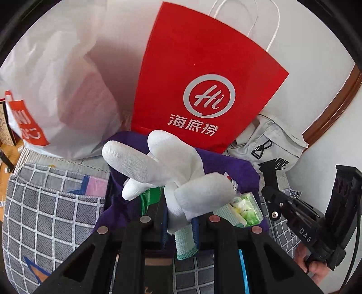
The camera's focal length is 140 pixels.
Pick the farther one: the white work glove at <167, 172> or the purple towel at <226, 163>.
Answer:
The purple towel
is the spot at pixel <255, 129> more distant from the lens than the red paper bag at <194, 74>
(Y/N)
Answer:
Y
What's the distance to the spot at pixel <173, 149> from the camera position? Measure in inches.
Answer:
4.8 inches
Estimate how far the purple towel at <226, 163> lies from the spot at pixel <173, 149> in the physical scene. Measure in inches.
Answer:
9.5 inches
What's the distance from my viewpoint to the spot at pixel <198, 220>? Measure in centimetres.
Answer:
7.9 centimetres
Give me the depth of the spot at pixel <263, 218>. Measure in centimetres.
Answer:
24.4 centimetres
